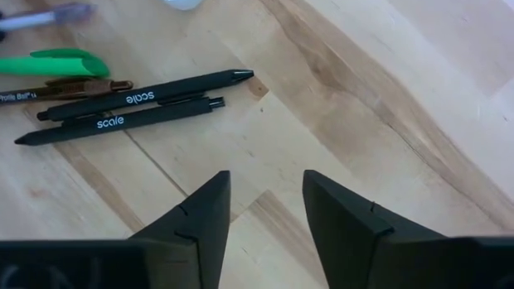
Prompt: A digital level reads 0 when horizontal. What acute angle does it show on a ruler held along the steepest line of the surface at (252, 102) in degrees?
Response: 0

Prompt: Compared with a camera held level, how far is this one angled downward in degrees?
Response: 85

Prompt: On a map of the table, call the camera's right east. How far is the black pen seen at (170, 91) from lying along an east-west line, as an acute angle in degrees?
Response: 10

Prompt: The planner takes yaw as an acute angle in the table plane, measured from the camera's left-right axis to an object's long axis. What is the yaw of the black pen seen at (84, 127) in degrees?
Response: 10

